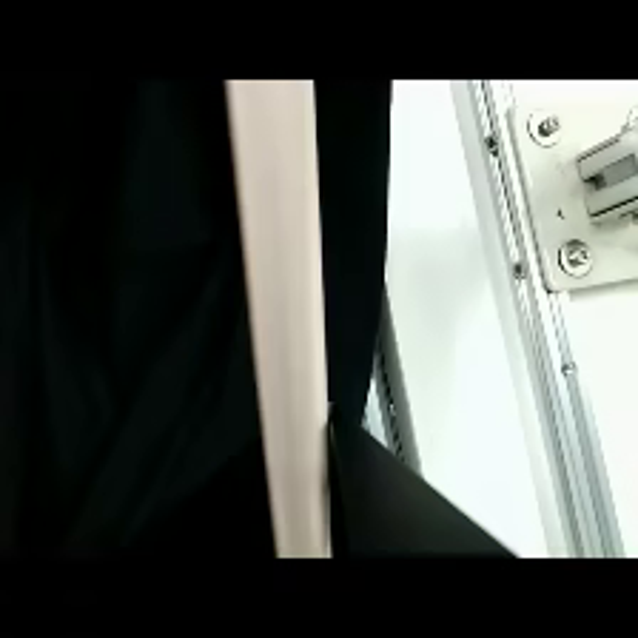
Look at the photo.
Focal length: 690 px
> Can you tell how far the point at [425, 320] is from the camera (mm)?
348 mm.
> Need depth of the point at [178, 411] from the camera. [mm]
291 mm.
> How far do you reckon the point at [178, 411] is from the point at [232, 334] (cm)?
4.1 cm.
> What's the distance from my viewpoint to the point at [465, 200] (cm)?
36.3 cm.
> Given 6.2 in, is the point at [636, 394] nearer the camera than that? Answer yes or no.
No.
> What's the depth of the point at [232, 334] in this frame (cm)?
30.3 cm.
